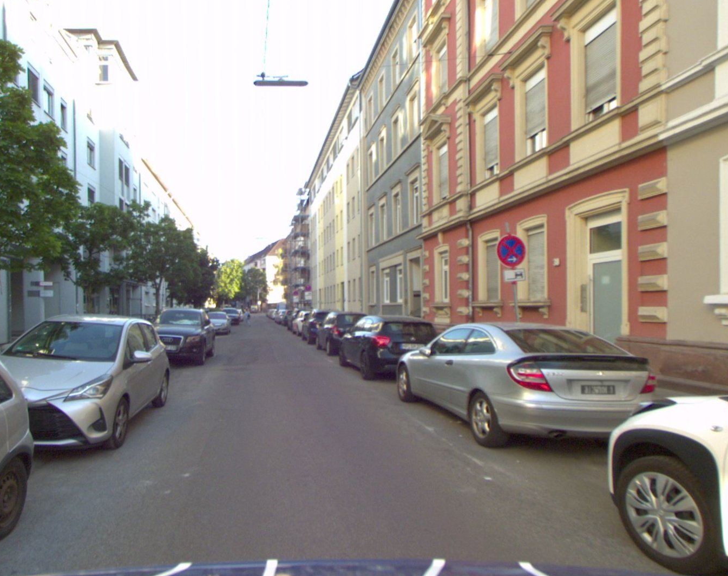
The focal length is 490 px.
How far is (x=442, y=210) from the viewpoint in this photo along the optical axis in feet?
59.3

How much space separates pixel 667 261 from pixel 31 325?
23.8 m

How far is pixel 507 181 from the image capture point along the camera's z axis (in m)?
14.3

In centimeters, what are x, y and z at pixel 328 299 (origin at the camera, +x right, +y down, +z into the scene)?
(-365, 111, 4560)

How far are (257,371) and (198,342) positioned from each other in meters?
2.04

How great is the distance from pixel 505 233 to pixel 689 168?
5661 millimetres

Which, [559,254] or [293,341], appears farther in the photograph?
[293,341]

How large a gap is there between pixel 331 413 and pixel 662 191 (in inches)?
258

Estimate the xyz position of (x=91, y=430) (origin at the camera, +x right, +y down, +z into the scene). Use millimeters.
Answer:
(-2822, 1469, 4591)

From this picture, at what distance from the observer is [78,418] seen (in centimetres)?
455

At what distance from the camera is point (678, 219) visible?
904cm

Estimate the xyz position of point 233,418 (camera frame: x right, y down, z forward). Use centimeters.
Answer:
(-207, 202, 730)

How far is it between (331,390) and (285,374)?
2.43 metres

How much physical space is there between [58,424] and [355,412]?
15.2 feet

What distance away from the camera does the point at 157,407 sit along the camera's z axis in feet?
24.0

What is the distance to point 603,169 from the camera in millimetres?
10397

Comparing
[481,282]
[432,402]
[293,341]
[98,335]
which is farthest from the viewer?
[293,341]

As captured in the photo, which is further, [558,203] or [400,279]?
[400,279]

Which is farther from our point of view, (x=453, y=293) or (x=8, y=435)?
(x=453, y=293)

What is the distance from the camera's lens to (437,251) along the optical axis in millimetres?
18673

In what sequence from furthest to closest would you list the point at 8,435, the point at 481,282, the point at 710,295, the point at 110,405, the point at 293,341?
the point at 293,341 > the point at 481,282 > the point at 710,295 > the point at 110,405 > the point at 8,435

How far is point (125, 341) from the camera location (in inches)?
238

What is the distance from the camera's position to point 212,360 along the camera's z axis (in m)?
16.2
